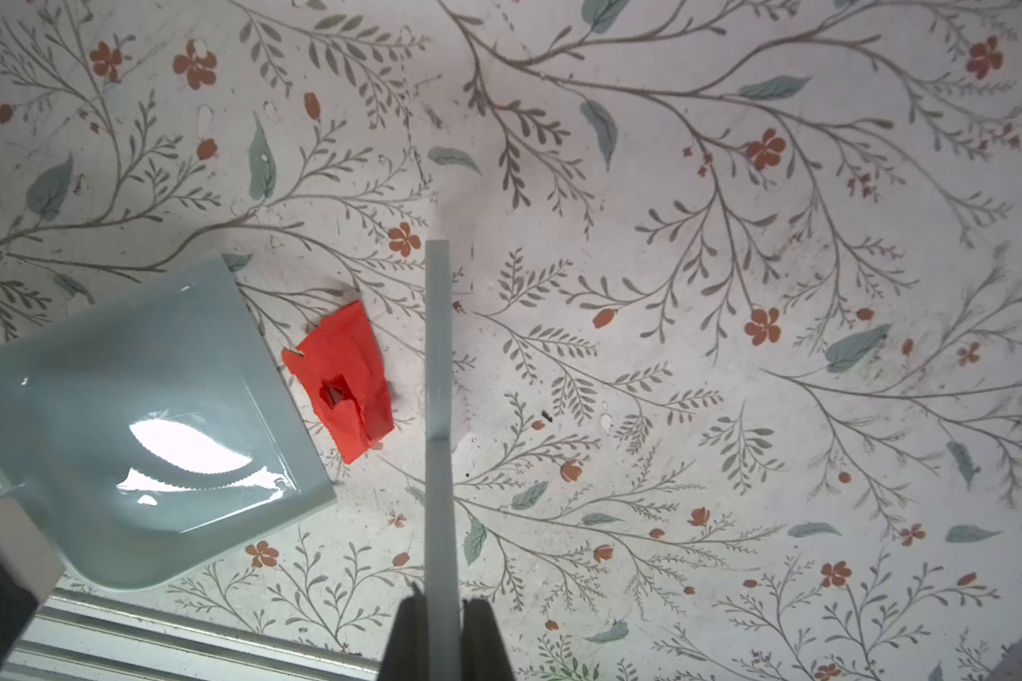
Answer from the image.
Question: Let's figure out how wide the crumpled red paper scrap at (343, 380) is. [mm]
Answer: About 40 millimeters.

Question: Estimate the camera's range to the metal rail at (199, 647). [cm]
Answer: About 28.2 centimeters.

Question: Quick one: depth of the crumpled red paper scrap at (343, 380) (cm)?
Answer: About 21.8 centimeters.

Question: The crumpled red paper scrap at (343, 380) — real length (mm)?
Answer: About 62 millimeters.

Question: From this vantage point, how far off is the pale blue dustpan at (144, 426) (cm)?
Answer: About 23.2 centimeters.

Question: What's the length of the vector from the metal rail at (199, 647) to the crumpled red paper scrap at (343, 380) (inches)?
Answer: About 7.9 inches.

